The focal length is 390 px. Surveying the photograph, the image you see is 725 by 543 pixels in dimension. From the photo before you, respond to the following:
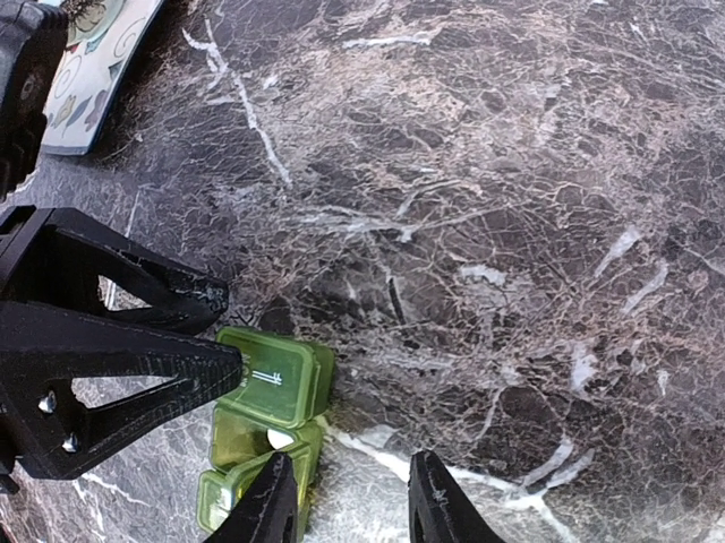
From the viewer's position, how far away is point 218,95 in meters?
0.19

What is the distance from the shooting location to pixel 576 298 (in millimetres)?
113

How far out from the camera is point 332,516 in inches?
5.17

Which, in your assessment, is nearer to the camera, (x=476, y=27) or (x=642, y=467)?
(x=642, y=467)

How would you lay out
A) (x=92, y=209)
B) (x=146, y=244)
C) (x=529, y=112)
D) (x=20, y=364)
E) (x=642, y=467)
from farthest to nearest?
(x=92, y=209) > (x=146, y=244) > (x=529, y=112) > (x=642, y=467) > (x=20, y=364)

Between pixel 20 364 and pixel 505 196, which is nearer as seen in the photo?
pixel 20 364

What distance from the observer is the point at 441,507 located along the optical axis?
67mm

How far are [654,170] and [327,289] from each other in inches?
5.14

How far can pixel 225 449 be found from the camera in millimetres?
129

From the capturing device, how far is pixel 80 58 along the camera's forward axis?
0.27 m

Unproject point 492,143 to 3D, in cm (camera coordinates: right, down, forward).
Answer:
(5.1, -4.7, 13.0)

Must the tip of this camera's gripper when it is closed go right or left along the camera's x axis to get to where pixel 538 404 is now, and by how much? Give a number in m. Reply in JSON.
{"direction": "right", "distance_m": 0.061}

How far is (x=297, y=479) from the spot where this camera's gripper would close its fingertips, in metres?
0.04

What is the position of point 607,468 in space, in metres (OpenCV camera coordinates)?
(0.086, 0.066, 0.099)

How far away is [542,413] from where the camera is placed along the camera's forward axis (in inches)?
4.38

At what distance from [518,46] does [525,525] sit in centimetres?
18.2

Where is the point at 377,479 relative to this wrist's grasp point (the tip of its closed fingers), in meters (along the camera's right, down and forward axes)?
(0.009, 0.023, 0.034)

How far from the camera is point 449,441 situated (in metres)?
0.12

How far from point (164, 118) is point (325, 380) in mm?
181

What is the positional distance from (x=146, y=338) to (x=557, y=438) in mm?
133

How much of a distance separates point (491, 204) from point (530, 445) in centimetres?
8.4

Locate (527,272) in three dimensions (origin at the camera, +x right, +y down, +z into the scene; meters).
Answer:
(0.058, 0.000, 0.120)

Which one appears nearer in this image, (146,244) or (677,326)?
(677,326)

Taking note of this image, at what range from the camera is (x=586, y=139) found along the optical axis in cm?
11.7

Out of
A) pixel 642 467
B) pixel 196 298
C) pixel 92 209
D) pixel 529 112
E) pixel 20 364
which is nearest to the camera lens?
pixel 20 364

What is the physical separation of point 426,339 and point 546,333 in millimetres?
41

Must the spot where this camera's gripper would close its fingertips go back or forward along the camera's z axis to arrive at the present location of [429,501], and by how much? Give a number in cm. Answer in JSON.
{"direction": "back", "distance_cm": 2.1}
